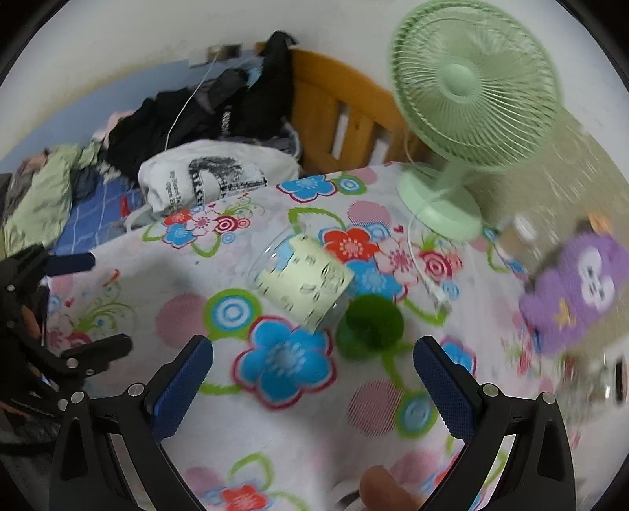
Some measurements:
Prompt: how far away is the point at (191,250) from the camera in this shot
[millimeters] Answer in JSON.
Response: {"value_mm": 250}

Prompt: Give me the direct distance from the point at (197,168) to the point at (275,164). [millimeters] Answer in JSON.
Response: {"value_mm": 199}

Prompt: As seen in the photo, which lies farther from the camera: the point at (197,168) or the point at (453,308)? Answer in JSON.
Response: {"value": "point at (197,168)"}

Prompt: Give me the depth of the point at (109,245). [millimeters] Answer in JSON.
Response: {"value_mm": 233}

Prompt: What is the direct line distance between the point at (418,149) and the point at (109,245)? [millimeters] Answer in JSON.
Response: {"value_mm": 559}

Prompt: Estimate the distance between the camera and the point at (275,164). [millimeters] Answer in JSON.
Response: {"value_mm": 551}

